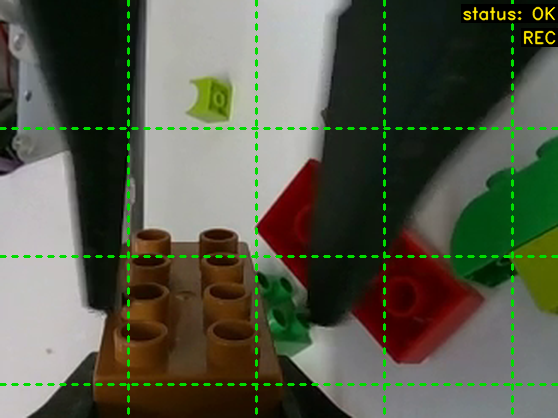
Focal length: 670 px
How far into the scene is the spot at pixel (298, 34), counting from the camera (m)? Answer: roughly 0.293 m
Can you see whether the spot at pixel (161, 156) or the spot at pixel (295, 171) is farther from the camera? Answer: the spot at pixel (161, 156)
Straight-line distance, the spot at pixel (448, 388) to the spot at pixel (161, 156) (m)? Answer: roughly 0.175 m
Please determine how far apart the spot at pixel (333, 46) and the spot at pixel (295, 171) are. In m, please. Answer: roughly 0.144 m
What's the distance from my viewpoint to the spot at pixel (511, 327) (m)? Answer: roughly 0.222 m
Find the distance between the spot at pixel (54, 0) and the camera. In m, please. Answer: roughly 0.081 m
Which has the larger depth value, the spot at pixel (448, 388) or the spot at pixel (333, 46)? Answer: the spot at pixel (448, 388)
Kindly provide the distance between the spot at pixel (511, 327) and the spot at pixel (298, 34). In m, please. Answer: roughly 0.149 m
